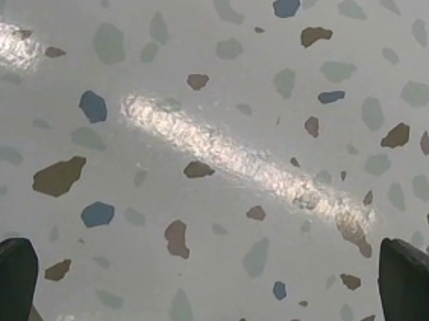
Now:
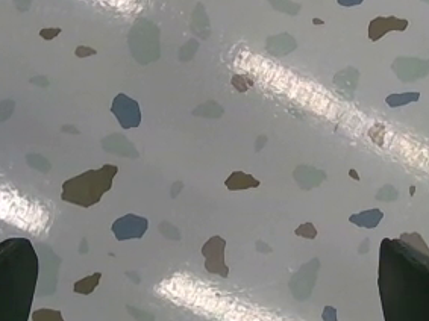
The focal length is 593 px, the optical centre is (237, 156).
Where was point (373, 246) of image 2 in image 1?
[315, 226]
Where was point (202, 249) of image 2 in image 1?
[165, 233]
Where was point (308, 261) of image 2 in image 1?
[259, 241]
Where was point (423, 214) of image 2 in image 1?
[353, 196]
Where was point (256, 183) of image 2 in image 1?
[212, 172]
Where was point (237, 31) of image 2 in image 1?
[191, 36]
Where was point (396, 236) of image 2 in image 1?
[332, 216]
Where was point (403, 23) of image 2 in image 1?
[329, 33]
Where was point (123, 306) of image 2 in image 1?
[92, 290]
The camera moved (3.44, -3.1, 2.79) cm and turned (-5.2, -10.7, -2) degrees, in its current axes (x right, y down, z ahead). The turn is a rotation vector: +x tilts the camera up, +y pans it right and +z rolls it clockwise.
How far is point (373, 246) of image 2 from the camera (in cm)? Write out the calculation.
In image 1: (315, 226)
Lens distortion: small
Without the rotation = (315, 226) rotated by (5.2, 10.7, 2) degrees = (429, 178)
Shift in y = 178 - 246 = -68 px
Pixels from centre = 178 - 156 = 22 px
Depth = (focal length × move down - pixels from centre × move ahead) / shift = (593 × (-3.1) - 22 × 2.79) / (-68) = (-1838.3 - 61.38) / (-68) = -1899.68 / (-68) = 27.9 cm
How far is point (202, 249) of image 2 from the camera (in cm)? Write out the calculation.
In image 1: (165, 233)
Lens distortion: small
Without the rotation = (165, 233) rotated by (5.2, 10.7, 2) degrees = (275, 178)
Shift in x = 275 - 202 = 73 px
Pixels from centre = 275 - 237 = 38 px
Depth = (focal length × move right - pixels from centre × move ahead) / shift = (593 × 3.44 - 38 × 2.79) / 73 = (2039.92 - 106.02) / 73 = 1933.9 / 73 = 26.5 cm
